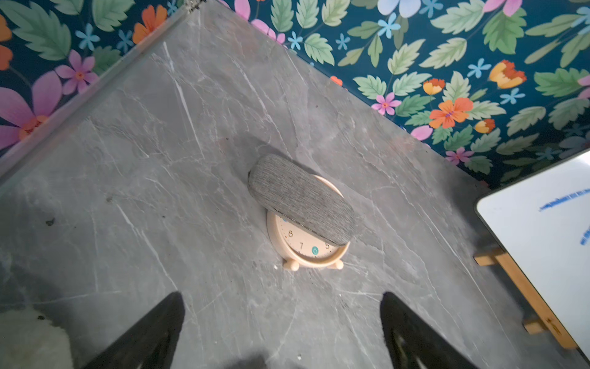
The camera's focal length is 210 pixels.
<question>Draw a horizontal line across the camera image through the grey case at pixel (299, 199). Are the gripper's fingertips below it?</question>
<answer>yes</answer>
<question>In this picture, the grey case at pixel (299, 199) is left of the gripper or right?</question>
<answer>right</answer>
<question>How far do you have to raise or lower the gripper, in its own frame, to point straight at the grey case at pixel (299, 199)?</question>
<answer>down by 4 centimeters</answer>
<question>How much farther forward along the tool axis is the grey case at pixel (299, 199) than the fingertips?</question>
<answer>about 15 centimeters</answer>
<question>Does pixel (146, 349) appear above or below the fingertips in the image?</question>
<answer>below</answer>
